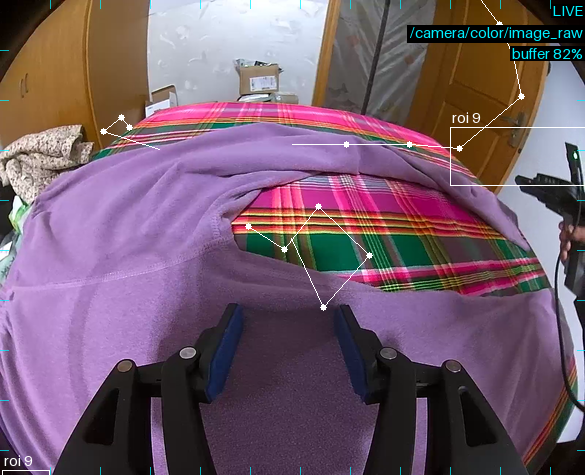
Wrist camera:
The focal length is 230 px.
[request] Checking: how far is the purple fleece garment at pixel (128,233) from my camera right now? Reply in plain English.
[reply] In camera coordinates, the purple fleece garment at pixel (128,233) has a depth of 5.6 inches.
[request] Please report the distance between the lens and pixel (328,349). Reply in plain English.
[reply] The photo places pixel (328,349) at a depth of 4.4 inches.
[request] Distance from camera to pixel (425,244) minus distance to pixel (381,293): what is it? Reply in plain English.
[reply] In this image, pixel (425,244) is behind pixel (381,293) by roughly 2.3 inches.
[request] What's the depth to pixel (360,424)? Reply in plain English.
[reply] From the viewpoint of this photo, pixel (360,424) is 3.3 inches away.
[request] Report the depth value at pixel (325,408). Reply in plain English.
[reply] Pixel (325,408) lies at roughly 3.6 inches from the camera.
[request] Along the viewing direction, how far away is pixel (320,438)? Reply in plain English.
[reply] Pixel (320,438) sits 3.2 inches from the camera.
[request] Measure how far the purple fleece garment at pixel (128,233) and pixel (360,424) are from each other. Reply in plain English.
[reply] Between the purple fleece garment at pixel (128,233) and pixel (360,424), the distance is 7.9 inches.
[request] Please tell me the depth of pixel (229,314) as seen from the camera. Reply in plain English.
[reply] Judging by eye, pixel (229,314) is 3.9 inches from the camera.
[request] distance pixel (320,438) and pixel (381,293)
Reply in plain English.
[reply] Measured point to point, pixel (320,438) and pixel (381,293) are 3.6 inches apart.
